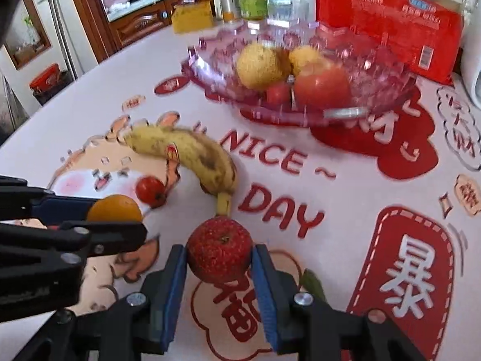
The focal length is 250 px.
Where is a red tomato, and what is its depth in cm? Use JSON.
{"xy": [151, 191], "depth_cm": 20.9}
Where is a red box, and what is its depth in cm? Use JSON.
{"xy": [387, 23], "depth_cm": 27.3}
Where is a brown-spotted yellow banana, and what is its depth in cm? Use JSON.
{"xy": [191, 156], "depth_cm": 21.3}
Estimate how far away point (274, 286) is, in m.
0.085
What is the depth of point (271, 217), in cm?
19.8
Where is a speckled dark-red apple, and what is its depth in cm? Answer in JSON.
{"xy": [220, 249], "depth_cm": 11.1}
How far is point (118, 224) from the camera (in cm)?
11.9
